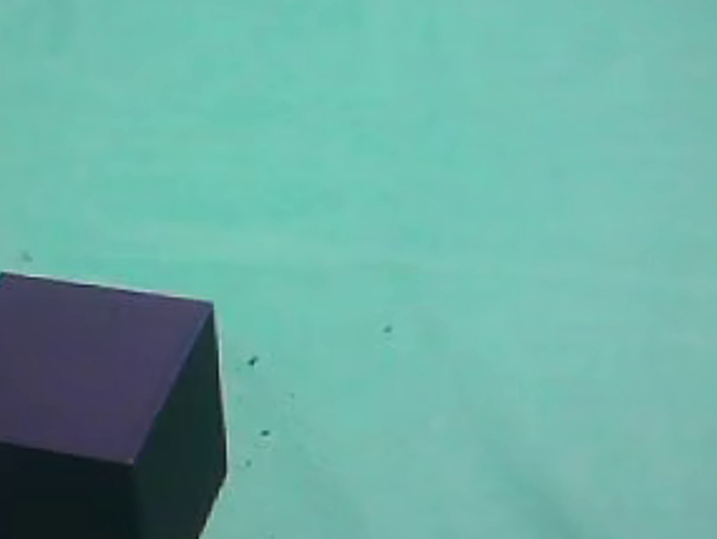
[request] How much distance lies between the cube block located at column 66, row 454 and the surface at column 89, row 442, point to point in cm?
[reply] 0.5 cm
[request] Estimate, in the real 3D scene, the distance from the surface at column 99, row 515 to the surface at column 527, row 499. Measure in cm.
[reply] 10.7 cm
[request] The surface at column 431, row 13 is how far from the surface at column 386, row 434 in cm?
[reply] 24.6 cm
[request] Who's closer to the camera, the surface at column 197, row 492 or the cube block located at column 66, row 454?
[reply] the cube block located at column 66, row 454
[request] the depth at the surface at column 99, row 515 in cm?
[reply] 24.3 cm
[request] What's the range from the camera to the surface at column 431, row 13 in cm?
[reply] 51.3 cm
[request] Not the pixel distance, the real one: how far is the surface at column 197, row 492 from the surface at column 174, row 147 in cm?
[reply] 17.9 cm
[request] I'd like the distance from the camera to the surface at column 89, row 442. Measure in cm.
[reply] 23.7 cm
